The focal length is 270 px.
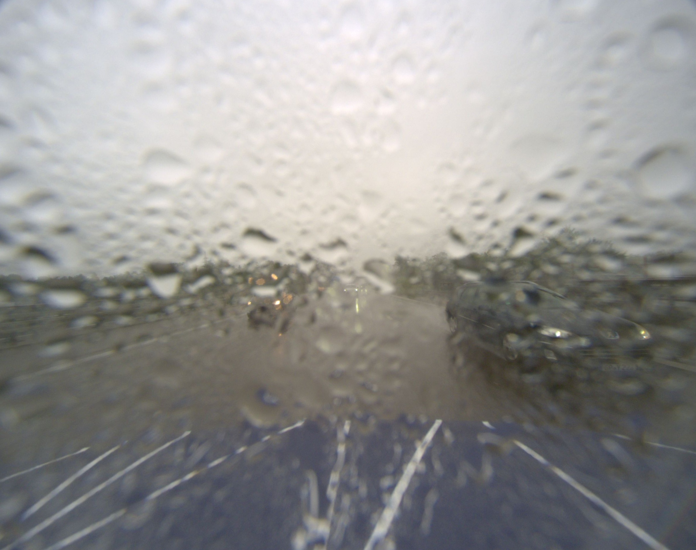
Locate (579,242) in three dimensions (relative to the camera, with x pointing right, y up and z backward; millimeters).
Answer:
(32288, 4451, -37532)

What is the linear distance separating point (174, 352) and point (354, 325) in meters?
5.79

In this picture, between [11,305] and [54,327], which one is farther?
[11,305]

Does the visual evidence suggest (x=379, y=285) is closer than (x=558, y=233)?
No

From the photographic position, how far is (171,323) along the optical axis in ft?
41.5

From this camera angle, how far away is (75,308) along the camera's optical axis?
10.5 meters

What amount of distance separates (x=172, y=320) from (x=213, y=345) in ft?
25.6

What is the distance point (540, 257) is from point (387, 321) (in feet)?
137

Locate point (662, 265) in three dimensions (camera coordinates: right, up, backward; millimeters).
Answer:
(27362, 753, -23322)

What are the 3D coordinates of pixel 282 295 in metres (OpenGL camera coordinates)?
(-3.57, -1.13, -14.55)

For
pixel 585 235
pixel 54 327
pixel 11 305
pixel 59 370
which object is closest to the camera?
pixel 59 370

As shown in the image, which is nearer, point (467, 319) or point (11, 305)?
point (467, 319)

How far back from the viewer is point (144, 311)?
12.5 m

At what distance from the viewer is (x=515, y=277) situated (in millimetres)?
45531

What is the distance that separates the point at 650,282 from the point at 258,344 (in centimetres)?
1205

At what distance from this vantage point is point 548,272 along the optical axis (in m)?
37.3

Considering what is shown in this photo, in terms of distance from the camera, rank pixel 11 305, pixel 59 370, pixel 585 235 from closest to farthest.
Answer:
pixel 59 370, pixel 585 235, pixel 11 305

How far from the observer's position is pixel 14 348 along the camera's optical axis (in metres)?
7.60

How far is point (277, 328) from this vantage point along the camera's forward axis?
10375 mm

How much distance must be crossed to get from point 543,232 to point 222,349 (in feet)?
152

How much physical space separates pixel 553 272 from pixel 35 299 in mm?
77184

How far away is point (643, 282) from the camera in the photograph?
841cm

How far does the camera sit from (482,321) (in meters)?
6.30
